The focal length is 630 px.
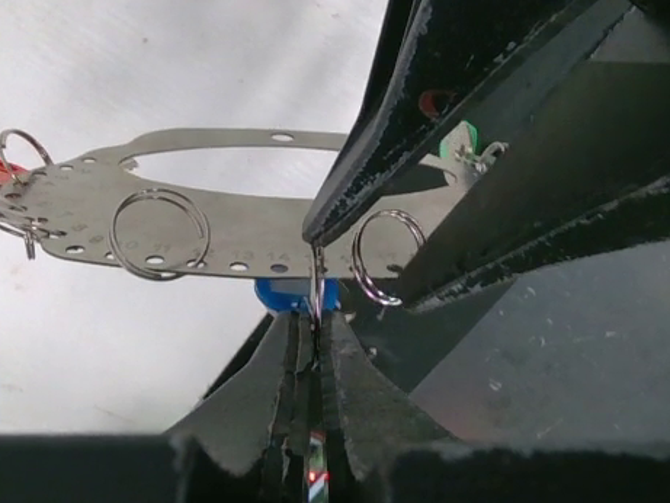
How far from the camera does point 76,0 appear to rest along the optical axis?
300 millimetres

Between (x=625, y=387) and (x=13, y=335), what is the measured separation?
1.414 ft

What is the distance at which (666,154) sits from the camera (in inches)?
3.11

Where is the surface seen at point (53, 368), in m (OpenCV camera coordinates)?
(-0.182, 0.075, 0.404)

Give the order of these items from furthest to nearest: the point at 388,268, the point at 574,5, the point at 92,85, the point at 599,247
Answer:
the point at 92,85
the point at 388,268
the point at 599,247
the point at 574,5

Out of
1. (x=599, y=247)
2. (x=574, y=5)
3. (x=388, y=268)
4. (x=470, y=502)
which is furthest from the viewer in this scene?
(x=388, y=268)

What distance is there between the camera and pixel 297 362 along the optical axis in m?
0.106

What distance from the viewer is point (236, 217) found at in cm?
15.0

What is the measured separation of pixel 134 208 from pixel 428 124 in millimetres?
87

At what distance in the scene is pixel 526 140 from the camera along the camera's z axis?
120 millimetres

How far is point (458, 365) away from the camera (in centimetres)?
44.5

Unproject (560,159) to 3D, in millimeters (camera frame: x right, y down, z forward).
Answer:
(37, -15, 104)

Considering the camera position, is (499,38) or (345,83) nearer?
(499,38)

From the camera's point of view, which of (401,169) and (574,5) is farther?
(401,169)

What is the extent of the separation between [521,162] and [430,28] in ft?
0.166

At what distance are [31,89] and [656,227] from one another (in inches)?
12.46

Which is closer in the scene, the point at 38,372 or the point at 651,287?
the point at 38,372

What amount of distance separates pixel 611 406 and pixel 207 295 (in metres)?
0.319

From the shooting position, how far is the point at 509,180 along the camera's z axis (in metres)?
0.117

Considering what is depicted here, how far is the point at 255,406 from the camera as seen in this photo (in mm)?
87

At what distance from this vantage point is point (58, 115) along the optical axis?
1.071 ft

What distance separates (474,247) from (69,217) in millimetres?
95

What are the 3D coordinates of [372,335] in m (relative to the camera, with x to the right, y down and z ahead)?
(0.025, 0.055, 0.422)
